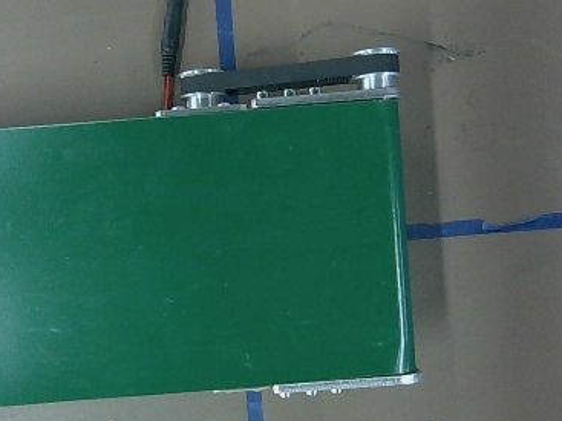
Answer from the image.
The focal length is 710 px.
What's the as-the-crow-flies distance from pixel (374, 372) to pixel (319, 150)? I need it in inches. 4.9 in
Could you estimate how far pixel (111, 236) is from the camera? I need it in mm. 377 mm
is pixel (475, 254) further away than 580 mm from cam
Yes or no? no
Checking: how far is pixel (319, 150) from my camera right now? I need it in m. 0.383 m
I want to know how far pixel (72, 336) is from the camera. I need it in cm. 37.6 cm
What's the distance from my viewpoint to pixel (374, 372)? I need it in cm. 38.6 cm
